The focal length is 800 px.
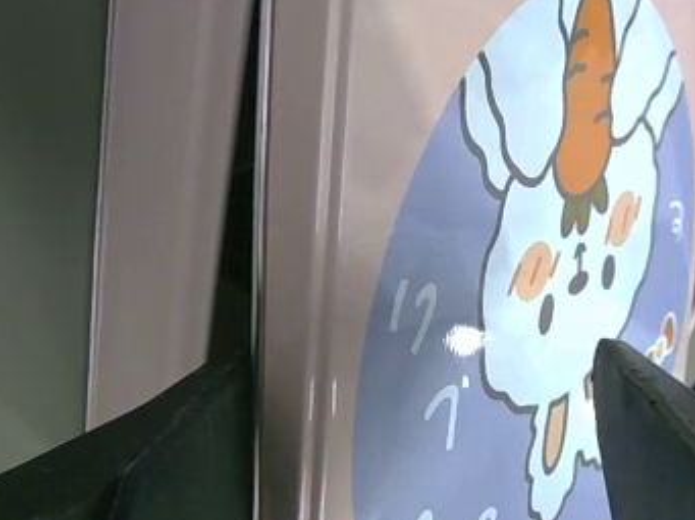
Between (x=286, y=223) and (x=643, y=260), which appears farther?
(x=643, y=260)

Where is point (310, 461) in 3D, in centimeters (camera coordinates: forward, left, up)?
(13.2, 0.6, -3.3)

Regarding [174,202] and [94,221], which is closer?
[174,202]

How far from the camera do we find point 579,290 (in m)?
0.191

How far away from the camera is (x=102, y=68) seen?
17.4cm

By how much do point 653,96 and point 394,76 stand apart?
104mm

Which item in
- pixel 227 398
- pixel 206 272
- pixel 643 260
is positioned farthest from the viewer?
pixel 643 260

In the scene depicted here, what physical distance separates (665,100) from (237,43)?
13.0 cm

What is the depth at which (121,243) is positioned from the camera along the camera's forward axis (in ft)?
0.559

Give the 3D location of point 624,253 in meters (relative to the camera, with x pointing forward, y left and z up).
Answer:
(0.208, -0.074, 0.002)

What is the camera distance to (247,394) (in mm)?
135

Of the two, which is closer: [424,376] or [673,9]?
[424,376]

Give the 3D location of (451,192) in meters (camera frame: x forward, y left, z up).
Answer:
(0.144, -0.019, 0.012)

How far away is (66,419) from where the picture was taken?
20.7cm

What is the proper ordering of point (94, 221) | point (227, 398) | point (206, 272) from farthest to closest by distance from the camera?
1. point (94, 221)
2. point (206, 272)
3. point (227, 398)

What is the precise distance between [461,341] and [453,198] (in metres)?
0.030

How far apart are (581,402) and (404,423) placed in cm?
7.6

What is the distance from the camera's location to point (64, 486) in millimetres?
85

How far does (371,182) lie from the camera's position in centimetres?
12.8

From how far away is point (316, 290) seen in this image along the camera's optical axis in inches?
4.93

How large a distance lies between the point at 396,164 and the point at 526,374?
71mm

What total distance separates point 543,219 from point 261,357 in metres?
0.072

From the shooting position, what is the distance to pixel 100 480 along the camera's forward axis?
86mm
